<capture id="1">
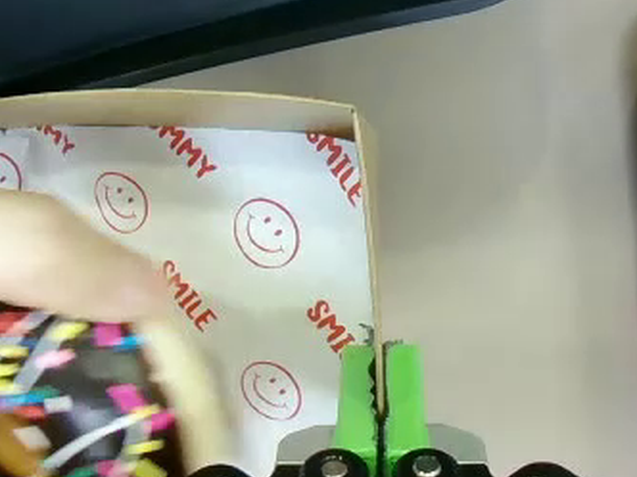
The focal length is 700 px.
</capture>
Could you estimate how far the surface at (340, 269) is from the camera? 6.2 inches
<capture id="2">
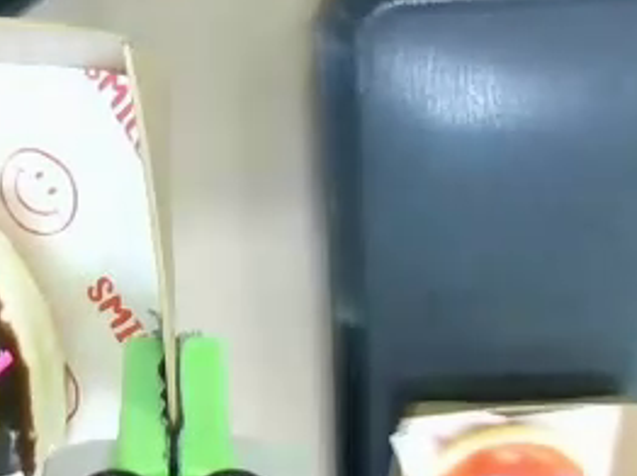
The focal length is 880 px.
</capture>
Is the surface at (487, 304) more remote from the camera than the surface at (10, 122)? yes
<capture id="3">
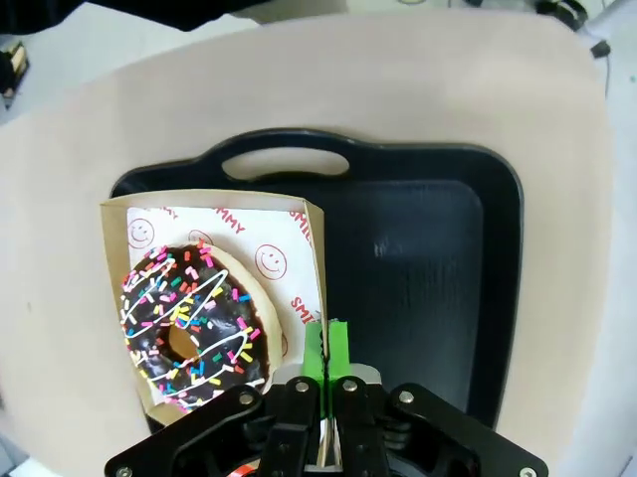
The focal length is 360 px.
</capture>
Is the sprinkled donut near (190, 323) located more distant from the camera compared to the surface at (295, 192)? no
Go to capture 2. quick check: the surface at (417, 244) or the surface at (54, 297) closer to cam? the surface at (54, 297)
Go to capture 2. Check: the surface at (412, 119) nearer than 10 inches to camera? no
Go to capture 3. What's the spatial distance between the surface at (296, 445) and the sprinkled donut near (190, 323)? 3.7 inches
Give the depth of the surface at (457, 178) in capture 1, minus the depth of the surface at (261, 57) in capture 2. -3.3 inches
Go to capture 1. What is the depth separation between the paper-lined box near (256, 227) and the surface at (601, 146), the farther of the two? 5.0 inches
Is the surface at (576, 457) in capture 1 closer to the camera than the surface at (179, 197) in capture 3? no
